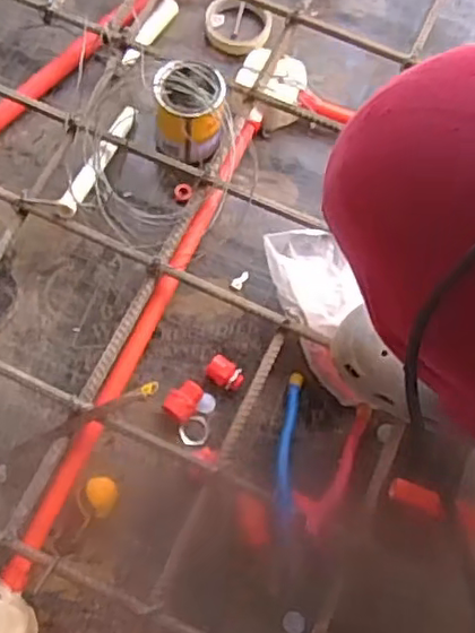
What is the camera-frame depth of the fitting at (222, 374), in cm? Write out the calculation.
Edges: (209, 362), (241, 385)
True size across the line of sight ≈ 4.5 cm
Size in the image = √((241 - 209)² + (385 - 362)²) = 39 px
Focal length ≈ 690 px
Distance = focal length × true size / size in the image = 690 × 4.5 / 39 = 79.6 cm
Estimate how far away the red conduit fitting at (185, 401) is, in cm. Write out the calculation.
Edges: (168, 416), (199, 385)
True size across the line of sight ≈ 4.8 cm
Size in the image = √((199 - 168)² + (416 - 385)²) = 44 px
Distance = focal length × true size / size in the image = 690 × 4.8 / 44 = 75.3 cm
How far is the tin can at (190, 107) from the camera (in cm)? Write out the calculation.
Edges: (189, 61), (190, 165)
True size across the line of sight ≈ 12.7 cm
Size in the image = √((190 - 189)² + (165 - 61)²) = 104 px
Distance = focal length × true size / size in the image = 690 × 12.7 / 104 = 84.3 cm
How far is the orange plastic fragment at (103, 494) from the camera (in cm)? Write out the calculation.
Edges: (101, 475), (101, 518)
True size across the line of sight ≈ 3.3 cm
Size in the image = 518 - 475 = 43 px
Distance = focal length × true size / size in the image = 690 × 3.3 / 43 = 53.0 cm
